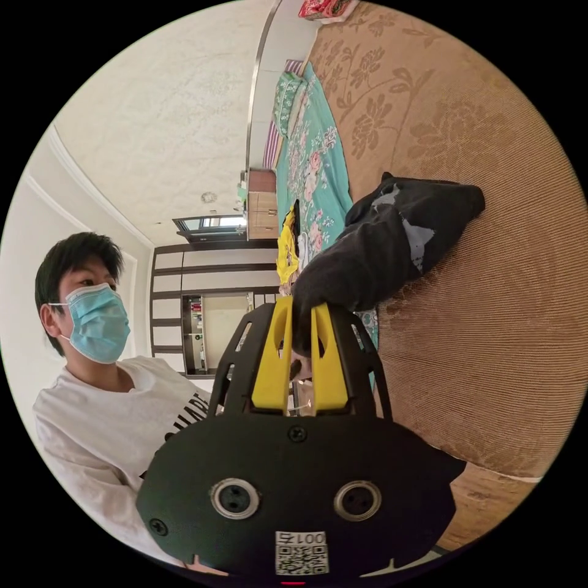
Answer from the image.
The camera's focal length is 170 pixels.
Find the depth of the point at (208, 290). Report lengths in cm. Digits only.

313.1

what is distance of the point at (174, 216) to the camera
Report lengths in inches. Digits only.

84.5

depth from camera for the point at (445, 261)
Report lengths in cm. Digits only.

18.1

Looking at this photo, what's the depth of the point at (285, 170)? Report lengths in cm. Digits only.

113.8

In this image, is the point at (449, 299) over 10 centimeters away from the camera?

Yes.

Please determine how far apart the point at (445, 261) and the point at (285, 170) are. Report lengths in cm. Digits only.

139.1

